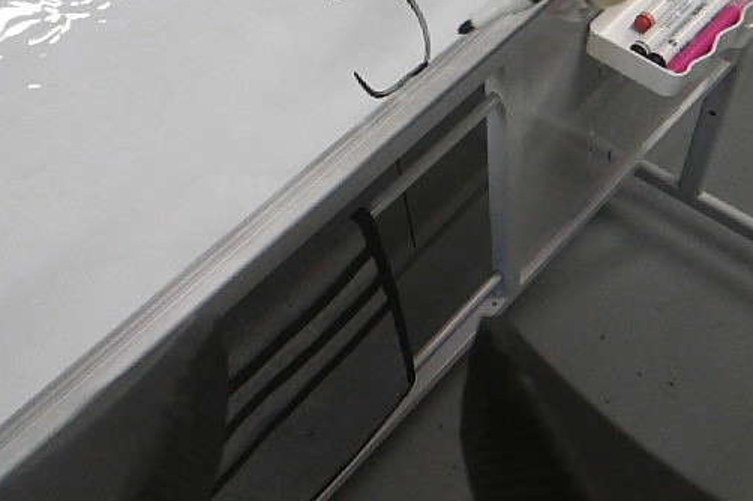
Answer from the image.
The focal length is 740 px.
lateral correction for the whiteboard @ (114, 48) = Left: 98 mm.
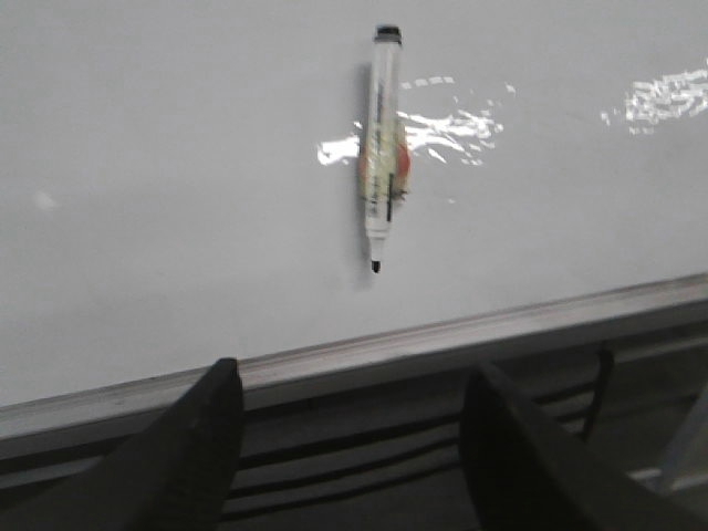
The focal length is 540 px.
lateral correction for the marker = Right: 19 mm.
